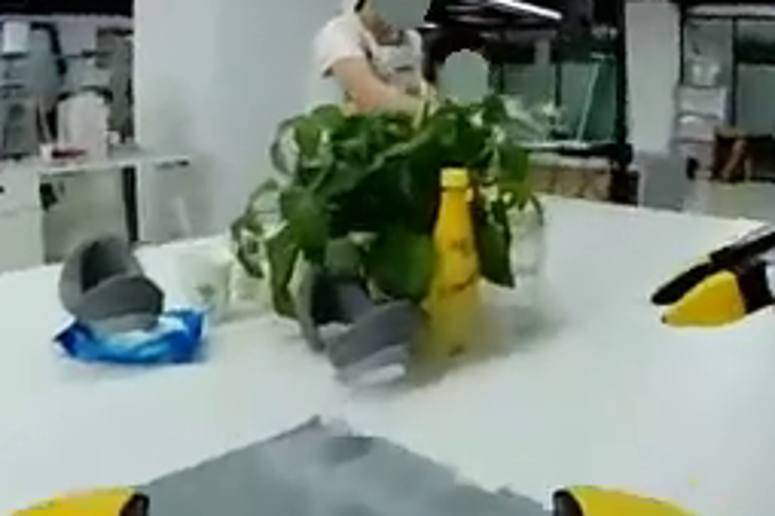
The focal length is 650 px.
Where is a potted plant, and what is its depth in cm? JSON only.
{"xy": [346, 206], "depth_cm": 74.0}
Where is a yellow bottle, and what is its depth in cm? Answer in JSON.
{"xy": [453, 285], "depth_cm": 70.3}
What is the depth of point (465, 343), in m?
0.733
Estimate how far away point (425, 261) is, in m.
0.695
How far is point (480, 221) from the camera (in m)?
0.741
